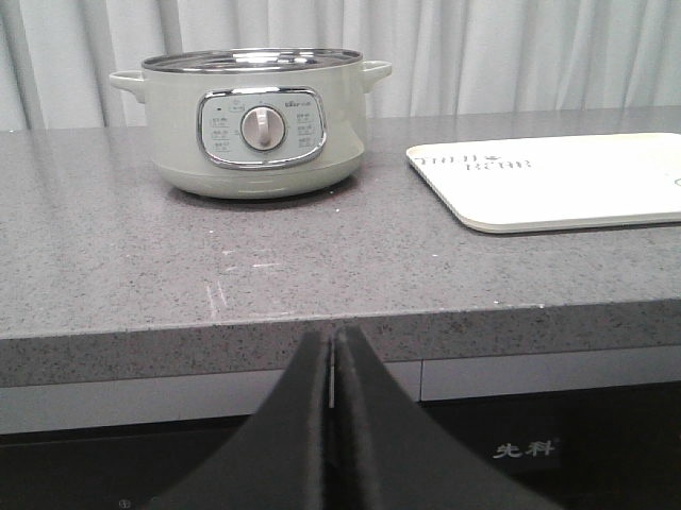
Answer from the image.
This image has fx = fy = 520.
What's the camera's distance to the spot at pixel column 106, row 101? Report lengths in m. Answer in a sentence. The camera is 0.916m from the spot at pixel column 106, row 101.
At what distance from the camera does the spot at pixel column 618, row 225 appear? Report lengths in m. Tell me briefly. Looks like 0.466m.
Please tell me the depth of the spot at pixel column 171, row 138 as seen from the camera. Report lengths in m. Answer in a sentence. The camera is 0.513m from the spot at pixel column 171, row 138.
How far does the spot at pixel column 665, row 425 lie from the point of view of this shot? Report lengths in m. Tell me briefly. 0.421m or so.
